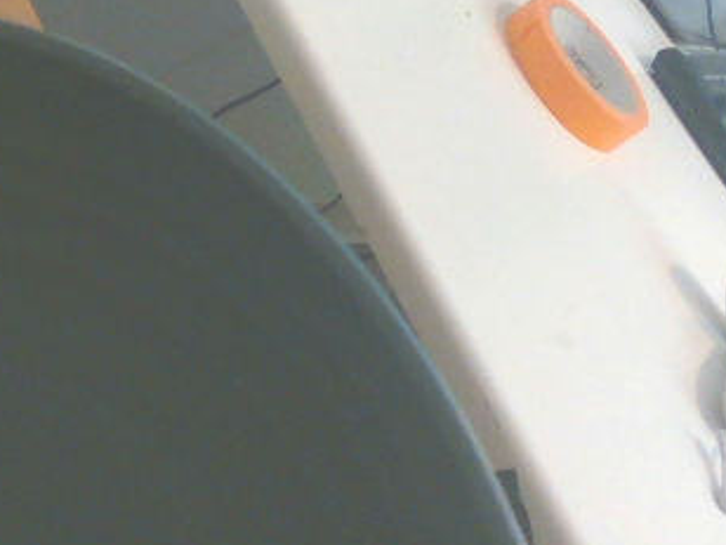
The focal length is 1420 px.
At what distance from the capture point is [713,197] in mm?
989

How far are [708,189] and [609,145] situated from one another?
0.155 meters

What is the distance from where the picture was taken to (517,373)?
619 mm

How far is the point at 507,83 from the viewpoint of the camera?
0.815 metres

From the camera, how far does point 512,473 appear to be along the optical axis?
588 millimetres

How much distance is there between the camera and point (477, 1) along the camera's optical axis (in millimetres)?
859

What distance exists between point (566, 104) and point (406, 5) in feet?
0.416

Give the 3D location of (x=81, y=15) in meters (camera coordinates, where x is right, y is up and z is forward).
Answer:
(-0.238, 0.218, 1.188)

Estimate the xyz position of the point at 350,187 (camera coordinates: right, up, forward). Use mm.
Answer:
(-6, 38, 629)

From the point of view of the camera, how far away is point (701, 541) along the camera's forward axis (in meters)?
0.663

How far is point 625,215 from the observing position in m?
0.837

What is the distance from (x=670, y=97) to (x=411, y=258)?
48.7 cm

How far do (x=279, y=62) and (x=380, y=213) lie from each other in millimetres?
90

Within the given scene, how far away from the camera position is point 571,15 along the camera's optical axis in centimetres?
89.8

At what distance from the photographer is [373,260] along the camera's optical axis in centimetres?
66.2

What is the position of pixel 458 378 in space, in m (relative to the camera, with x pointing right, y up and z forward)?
(0.039, -0.044, 0.599)
